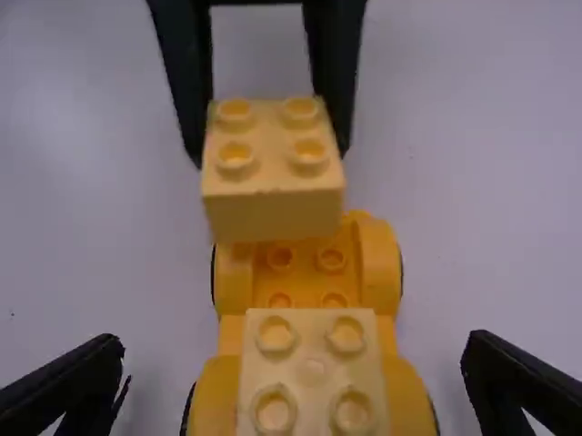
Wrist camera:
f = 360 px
For the surface at (48, 411) versus the surface at (163, 377), closer to the camera is the surface at (48, 411).
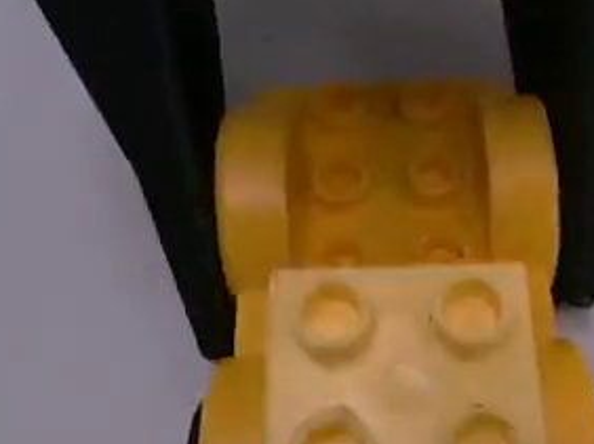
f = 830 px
For the surface at (234, 112) versus the surface at (49, 356), closer to the camera is the surface at (234, 112).
